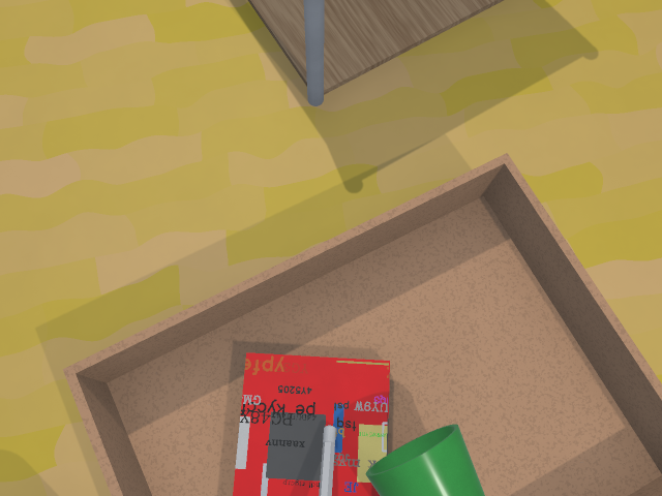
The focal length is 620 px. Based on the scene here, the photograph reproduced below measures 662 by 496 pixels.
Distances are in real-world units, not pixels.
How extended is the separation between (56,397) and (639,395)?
1.597 feet

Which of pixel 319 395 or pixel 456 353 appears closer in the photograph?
pixel 319 395

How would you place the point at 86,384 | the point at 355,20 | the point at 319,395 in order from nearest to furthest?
the point at 86,384, the point at 319,395, the point at 355,20

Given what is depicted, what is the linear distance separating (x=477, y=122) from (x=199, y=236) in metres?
0.298

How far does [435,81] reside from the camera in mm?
639

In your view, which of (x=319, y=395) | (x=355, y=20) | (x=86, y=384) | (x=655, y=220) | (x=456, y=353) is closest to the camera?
(x=86, y=384)

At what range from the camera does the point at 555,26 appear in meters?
0.662

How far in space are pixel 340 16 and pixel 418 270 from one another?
11.25 inches

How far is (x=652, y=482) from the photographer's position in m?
0.517

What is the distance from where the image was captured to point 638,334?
560 millimetres

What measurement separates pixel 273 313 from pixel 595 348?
0.280 metres

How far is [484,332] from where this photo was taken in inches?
21.88

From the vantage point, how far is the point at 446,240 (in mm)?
582

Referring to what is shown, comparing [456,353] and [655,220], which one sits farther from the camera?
[655,220]

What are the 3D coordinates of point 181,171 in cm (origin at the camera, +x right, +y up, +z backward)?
(-14.6, 7.5, -60.4)

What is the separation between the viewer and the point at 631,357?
0.481 metres

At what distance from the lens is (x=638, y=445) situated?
527mm

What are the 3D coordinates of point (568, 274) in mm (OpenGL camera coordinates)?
(197, -22, -513)

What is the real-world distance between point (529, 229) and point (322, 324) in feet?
0.659

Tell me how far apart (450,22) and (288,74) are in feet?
0.593

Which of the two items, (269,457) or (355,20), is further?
(355,20)

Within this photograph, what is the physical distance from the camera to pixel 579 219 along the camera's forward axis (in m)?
0.594

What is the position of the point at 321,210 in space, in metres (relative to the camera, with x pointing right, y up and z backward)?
(-0.009, 0.036, -0.593)
